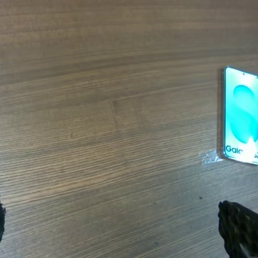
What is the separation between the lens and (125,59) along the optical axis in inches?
12.79

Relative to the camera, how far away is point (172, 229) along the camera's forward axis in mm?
280

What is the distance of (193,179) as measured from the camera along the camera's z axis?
0.307 meters

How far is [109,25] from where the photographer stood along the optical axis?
1.093 ft

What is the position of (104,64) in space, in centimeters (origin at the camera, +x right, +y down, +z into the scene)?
(-3.3, -8.8, 31.3)

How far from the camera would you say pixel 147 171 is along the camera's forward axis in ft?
0.950

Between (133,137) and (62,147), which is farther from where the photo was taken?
(133,137)

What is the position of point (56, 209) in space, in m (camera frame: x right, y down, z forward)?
(-0.079, 0.086, 0.246)

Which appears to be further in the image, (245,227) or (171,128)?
(171,128)

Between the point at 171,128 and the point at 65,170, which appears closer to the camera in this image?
the point at 65,170

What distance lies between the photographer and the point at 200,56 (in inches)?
14.55

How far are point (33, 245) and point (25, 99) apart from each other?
0.522 ft

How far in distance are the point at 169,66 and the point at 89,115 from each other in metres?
0.144

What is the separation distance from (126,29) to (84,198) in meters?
0.243

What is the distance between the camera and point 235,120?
345mm

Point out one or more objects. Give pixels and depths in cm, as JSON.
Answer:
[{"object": "phone", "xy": [243, 116], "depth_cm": 35.1}]

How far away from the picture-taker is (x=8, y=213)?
23.0 centimetres

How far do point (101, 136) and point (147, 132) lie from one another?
62mm
